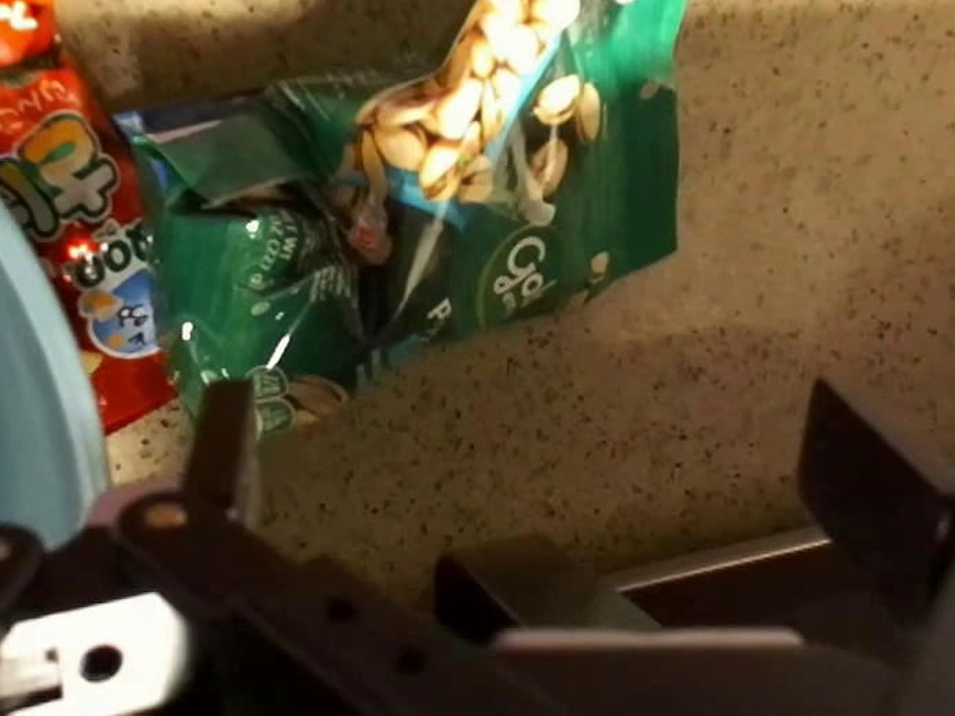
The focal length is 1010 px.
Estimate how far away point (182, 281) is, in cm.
29.6
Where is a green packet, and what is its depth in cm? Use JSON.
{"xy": [387, 214], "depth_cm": 31.6}
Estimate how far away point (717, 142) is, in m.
0.392
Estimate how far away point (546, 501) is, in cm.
39.1
